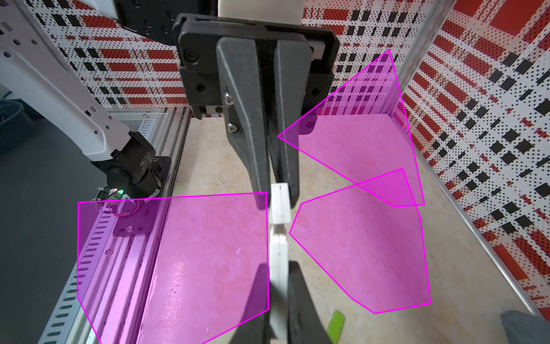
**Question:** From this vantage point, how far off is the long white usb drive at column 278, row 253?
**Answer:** 3.3 inches

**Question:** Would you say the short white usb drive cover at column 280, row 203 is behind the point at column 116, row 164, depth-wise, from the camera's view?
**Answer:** Nope

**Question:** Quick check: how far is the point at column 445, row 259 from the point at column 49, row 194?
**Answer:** 35.5 inches

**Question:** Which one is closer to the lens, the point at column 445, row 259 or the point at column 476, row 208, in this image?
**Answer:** The point at column 445, row 259

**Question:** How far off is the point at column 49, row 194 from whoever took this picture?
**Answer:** 17.5 inches

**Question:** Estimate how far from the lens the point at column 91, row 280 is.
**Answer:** 13.7 inches

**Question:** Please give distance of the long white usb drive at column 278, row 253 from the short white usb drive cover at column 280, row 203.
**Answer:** 0.8 inches

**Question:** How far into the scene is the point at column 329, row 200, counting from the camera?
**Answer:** 19.2 inches

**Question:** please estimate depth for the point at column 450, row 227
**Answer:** 18.2 inches

